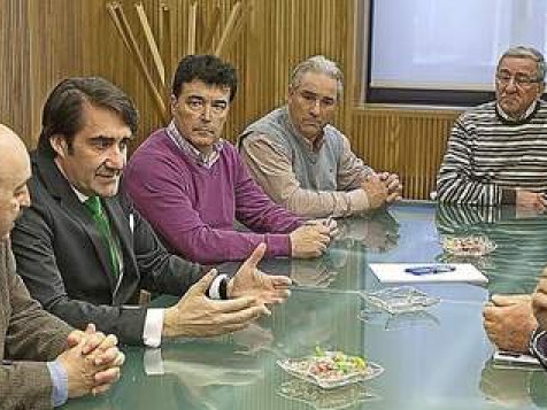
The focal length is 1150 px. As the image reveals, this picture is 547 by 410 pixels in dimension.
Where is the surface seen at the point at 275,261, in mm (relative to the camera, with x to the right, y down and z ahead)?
(5, 199, 4075)

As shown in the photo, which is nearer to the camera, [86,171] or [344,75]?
[86,171]

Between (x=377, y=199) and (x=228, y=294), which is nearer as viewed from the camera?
(x=228, y=294)

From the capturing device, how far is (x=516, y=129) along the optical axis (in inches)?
214

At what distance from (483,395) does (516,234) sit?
79.0 inches

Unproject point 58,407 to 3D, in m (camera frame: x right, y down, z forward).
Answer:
(-0.47, 0.44, 2.46)

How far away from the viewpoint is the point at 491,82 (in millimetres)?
6694

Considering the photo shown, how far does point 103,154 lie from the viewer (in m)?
3.36

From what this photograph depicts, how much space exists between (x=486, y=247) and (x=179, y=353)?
1.68m

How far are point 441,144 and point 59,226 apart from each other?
3710 mm

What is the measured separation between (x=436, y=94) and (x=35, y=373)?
471cm

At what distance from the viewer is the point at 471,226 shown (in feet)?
15.5

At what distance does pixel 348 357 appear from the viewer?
281cm

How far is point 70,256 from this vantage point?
11.0 feet

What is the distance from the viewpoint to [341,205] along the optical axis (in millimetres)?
4972

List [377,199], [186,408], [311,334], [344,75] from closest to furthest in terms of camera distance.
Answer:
[186,408]
[311,334]
[377,199]
[344,75]

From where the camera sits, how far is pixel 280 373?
275 cm

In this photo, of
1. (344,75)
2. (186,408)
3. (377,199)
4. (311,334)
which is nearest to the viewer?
(186,408)

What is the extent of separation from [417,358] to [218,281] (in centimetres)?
72

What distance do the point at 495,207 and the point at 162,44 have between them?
94.7 inches

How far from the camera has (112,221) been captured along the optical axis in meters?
3.60

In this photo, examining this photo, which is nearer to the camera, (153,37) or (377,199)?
(377,199)

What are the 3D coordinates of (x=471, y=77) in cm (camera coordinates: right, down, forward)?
(113, -73, 672)
